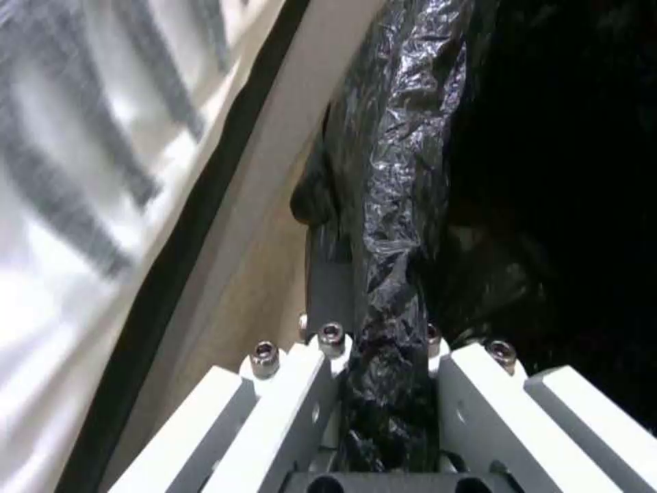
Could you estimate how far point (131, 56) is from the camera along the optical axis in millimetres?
216

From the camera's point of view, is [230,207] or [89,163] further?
[230,207]

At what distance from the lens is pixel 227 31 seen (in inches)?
10.79

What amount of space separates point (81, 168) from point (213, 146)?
0.130 meters

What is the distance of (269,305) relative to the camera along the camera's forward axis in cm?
54.4

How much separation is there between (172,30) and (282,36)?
260 mm

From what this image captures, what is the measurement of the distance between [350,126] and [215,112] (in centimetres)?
20.9

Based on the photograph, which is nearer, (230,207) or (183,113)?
(183,113)

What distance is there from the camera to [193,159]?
0.914 feet

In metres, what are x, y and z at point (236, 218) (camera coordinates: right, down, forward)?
(-0.154, -0.038, 0.549)

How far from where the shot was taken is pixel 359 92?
0.399 ft

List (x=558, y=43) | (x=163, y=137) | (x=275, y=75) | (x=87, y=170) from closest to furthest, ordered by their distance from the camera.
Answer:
(x=558, y=43), (x=87, y=170), (x=163, y=137), (x=275, y=75)

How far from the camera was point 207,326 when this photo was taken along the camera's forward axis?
0.550 metres

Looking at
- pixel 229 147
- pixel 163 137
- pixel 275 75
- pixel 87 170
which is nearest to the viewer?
pixel 87 170

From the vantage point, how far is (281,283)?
0.556m

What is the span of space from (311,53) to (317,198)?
517mm

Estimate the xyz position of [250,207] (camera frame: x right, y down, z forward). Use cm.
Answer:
(-13.8, -5.4, 57.4)

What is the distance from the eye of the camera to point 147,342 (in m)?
0.359

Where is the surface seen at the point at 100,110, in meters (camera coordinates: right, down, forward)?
(-0.137, -0.062, 0.198)

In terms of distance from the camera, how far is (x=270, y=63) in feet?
1.499

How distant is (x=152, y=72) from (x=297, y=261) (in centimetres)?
36.3

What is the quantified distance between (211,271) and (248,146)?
158mm

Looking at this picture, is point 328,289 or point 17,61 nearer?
point 328,289
